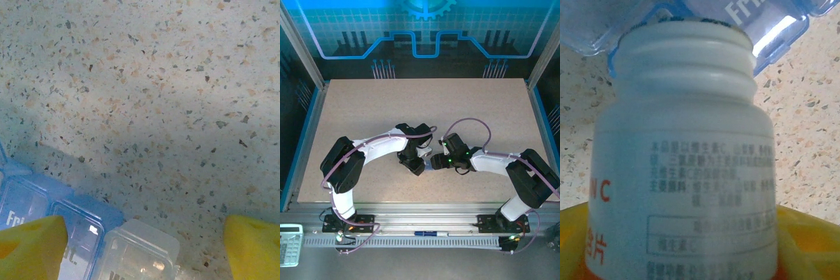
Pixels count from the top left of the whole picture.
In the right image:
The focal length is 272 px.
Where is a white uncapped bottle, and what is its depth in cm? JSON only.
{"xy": [683, 154], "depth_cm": 5.8}
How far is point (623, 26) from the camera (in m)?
0.10
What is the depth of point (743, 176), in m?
0.06
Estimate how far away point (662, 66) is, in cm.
6.5
